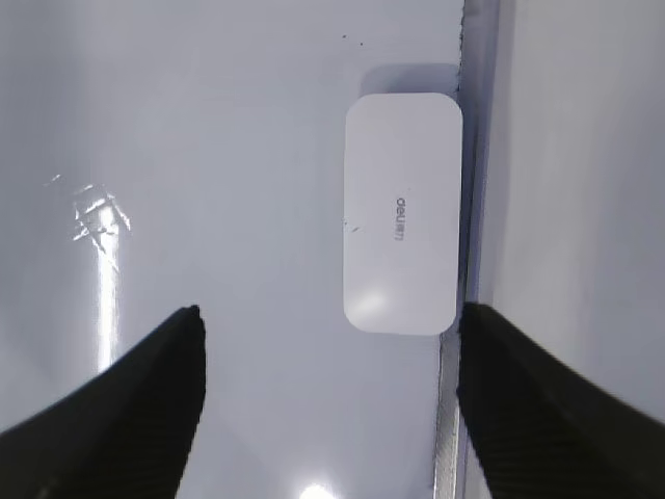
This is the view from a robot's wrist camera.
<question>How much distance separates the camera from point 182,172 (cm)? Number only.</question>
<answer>31.0</answer>
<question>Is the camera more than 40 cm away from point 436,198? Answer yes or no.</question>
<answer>No.</answer>
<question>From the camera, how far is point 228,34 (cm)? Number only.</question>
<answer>29.7</answer>
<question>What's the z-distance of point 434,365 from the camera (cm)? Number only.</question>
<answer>29.9</answer>
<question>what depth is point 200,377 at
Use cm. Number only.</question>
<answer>11.5</answer>
